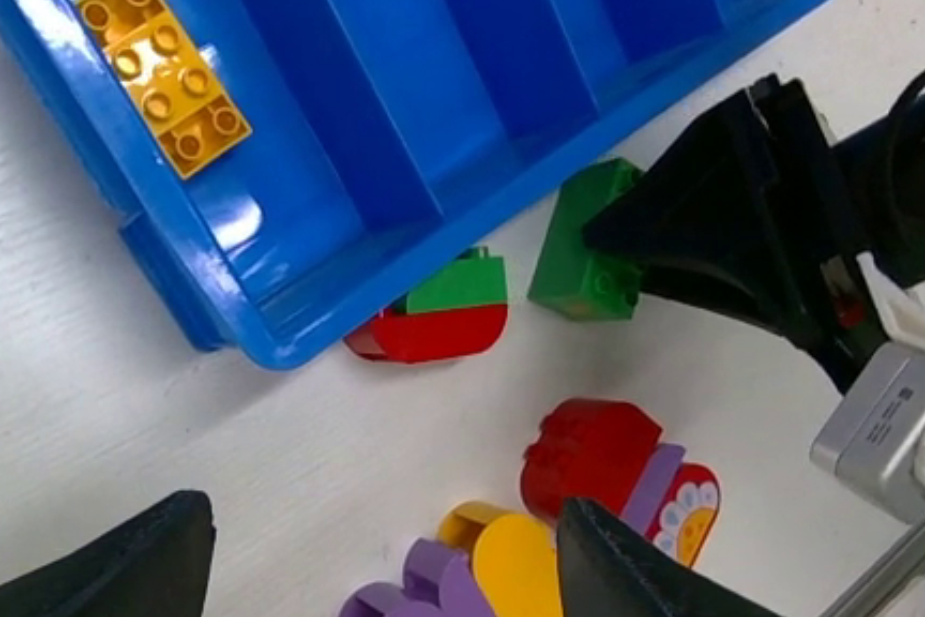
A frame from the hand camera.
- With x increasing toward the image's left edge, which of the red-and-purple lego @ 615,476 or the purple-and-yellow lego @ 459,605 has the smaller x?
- The red-and-purple lego.
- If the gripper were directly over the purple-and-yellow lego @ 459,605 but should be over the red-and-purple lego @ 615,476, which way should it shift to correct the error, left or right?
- Right.
